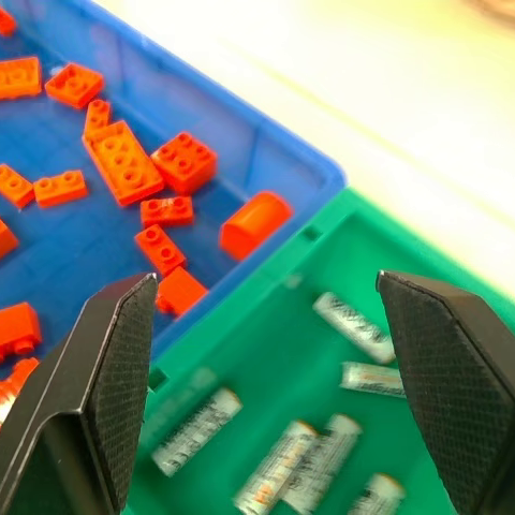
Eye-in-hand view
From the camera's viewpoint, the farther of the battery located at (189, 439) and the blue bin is the blue bin.
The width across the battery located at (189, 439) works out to 1.3 centimeters.
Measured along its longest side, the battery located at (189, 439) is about 4.7 centimeters.
